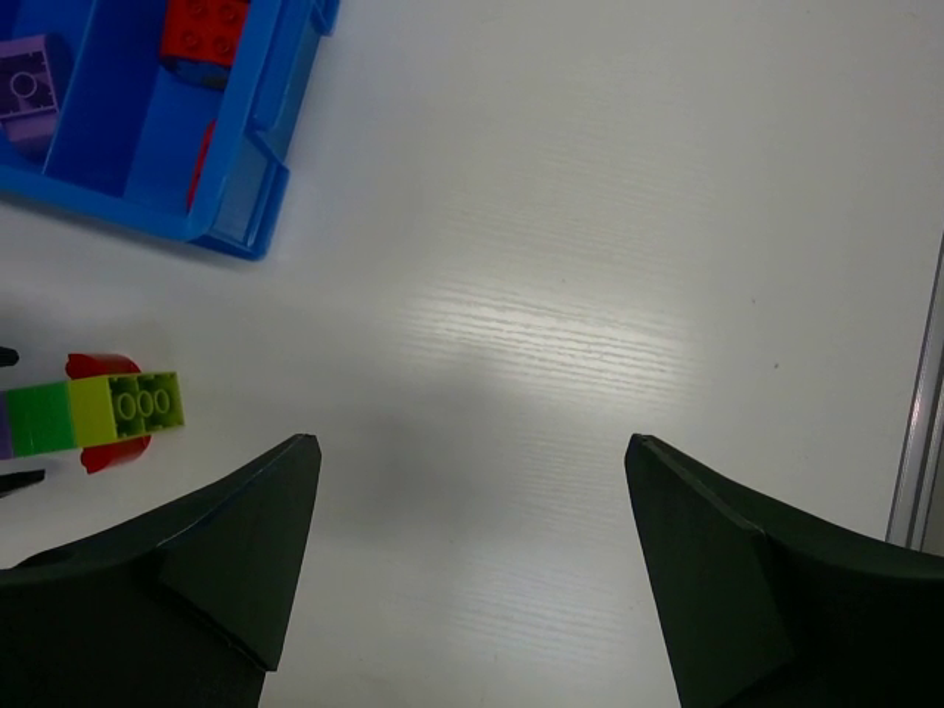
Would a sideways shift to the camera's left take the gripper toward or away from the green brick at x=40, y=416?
toward

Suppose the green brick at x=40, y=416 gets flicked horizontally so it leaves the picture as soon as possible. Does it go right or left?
left

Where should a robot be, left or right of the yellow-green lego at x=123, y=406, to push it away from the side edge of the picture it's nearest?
left

